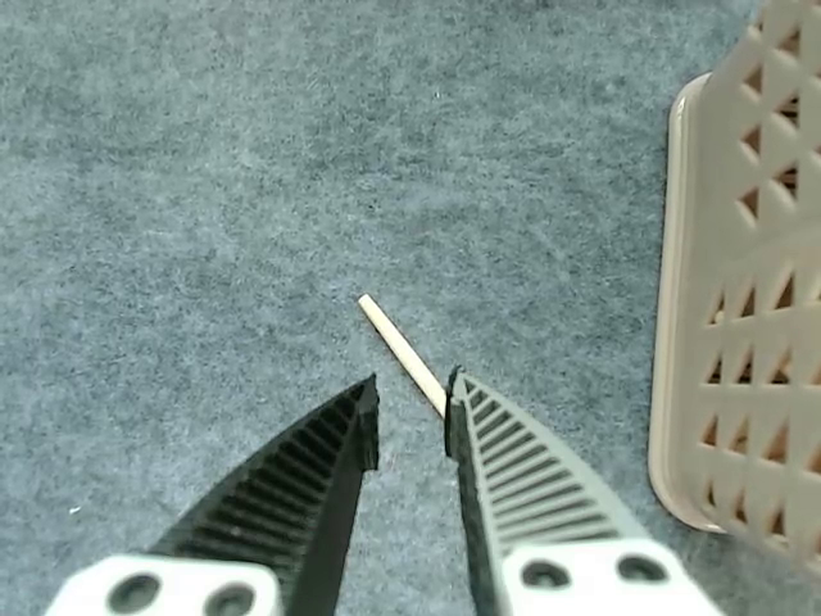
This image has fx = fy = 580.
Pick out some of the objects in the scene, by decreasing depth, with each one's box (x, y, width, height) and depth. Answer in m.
- wooden stick: [358, 294, 88, 123], 0.183 m
- beige plastic basket: [649, 0, 172, 576], 0.131 m

